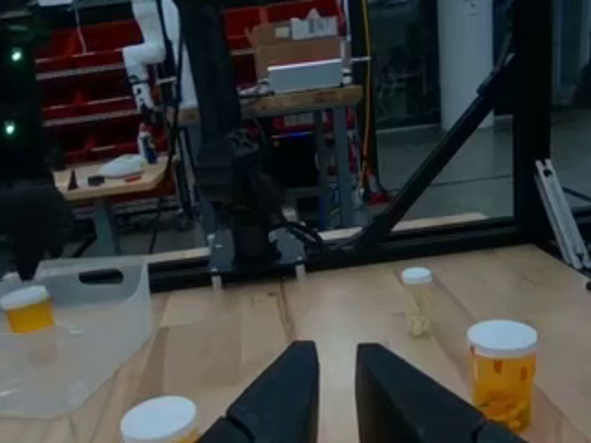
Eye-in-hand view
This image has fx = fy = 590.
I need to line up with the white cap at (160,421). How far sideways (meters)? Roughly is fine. Left: 0.09 m.
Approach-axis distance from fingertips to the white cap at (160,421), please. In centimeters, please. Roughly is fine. 20 cm.
